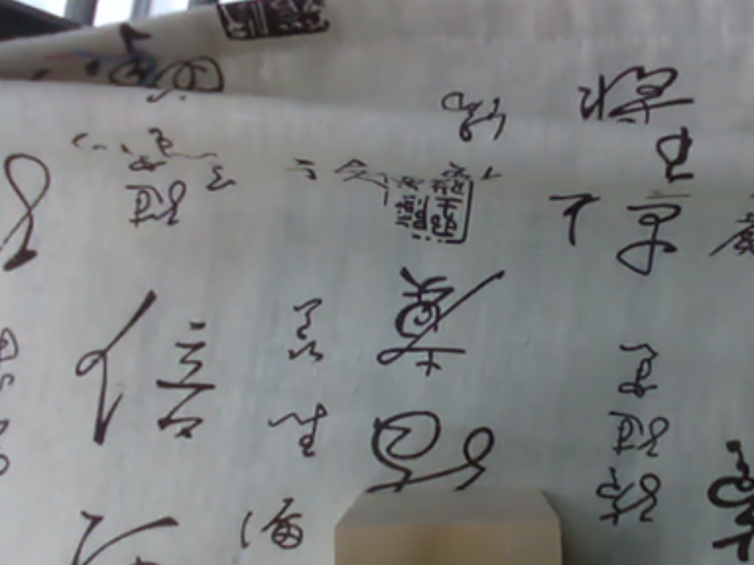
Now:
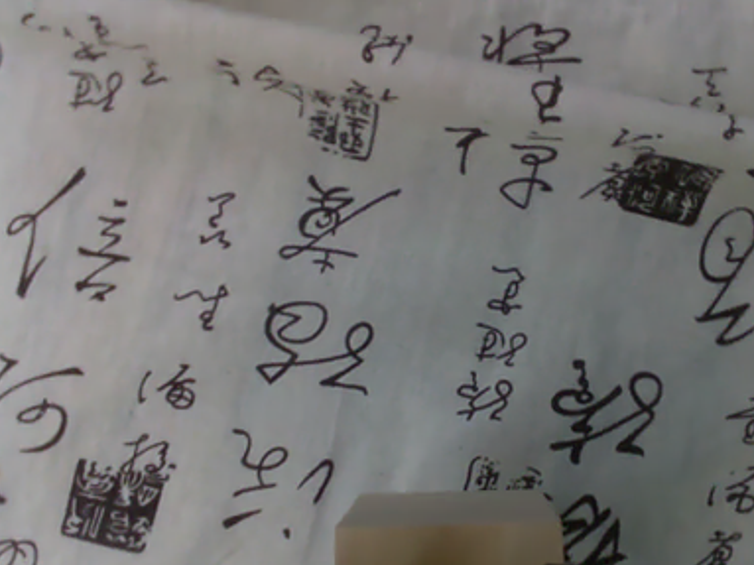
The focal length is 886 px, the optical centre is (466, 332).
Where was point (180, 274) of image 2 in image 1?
[271, 397]
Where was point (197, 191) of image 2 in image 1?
[280, 302]
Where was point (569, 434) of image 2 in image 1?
[734, 528]
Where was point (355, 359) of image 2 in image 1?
[476, 469]
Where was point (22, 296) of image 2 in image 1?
[100, 442]
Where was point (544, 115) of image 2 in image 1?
[672, 173]
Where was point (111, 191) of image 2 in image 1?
[185, 314]
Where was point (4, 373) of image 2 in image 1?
[90, 532]
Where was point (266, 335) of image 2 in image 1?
[374, 454]
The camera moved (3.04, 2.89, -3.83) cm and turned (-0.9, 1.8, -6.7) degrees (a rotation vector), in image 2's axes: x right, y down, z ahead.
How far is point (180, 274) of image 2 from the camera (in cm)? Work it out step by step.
Match in image 1: (271, 397)
Lens distortion: small
Without the rotation = (271, 397) rotated by (0.9, -1.8, 6.7) degrees = (236, 359)
Shift in y = 359 − 274 = 85 px
Pixels from centre = 359 − 332 = 27 px
Depth = (focal length × move down − pixels from centre × move ahead) ÷ shift = (886 × 2.89 − 27 × (-3.83)) ÷ 85 = (2560.54 − (-103.41)) ÷ 85 = 2663.95 ÷ 85 = 31.3 cm
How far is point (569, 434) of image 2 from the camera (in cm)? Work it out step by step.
Match in image 1: (734, 528)
Lens distortion: small
Without the rotation = (734, 528) rotated by (0.9, -1.8, 6.7) degrees = (680, 540)
Shift in x = 680 − 569 = 111 px
Pixels from centre = 680 − 466 = 214 px
Depth = (focal length × move right − pixels from centre × move ahead) ÷ shift = (886 × 3.04 − 214 × (-3.83)) ÷ 111 = (2693.44 − (-819.62)) ÷ 111 = 3513.06 ÷ 111 = 31.6 cm
